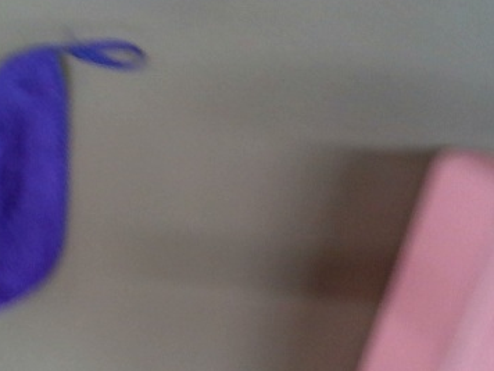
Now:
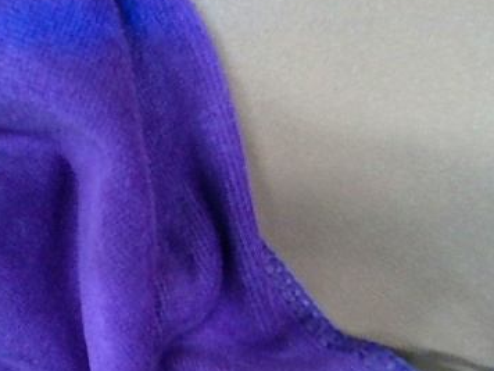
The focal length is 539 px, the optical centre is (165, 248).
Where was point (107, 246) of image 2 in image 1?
out of view
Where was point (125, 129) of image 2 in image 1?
out of view
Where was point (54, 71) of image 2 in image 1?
out of view
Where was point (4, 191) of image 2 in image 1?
out of view
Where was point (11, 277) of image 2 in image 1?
out of view
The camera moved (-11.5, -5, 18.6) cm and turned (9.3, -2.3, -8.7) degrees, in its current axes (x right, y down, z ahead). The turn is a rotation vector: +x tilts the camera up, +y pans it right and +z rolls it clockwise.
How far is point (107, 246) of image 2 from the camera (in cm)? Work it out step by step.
In image 1: out of view, so can't triangulate
Estimated depth ≈ 12.4 cm
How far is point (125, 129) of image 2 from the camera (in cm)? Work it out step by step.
In image 1: out of view, so can't triangulate
Estimated depth ≈ 12.1 cm
